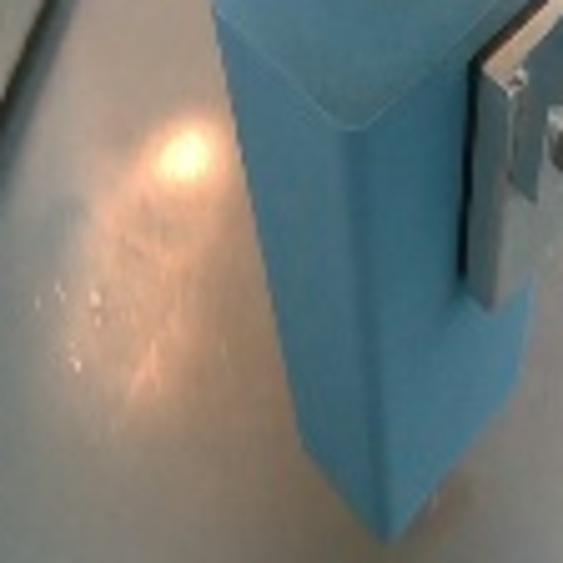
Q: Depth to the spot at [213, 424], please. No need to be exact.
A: Roughly 10 in.
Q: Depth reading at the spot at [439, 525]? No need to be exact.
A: It's 9 in away.
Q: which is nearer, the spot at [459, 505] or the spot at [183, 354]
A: That's the spot at [459, 505].
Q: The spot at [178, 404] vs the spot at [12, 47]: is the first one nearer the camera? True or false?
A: True
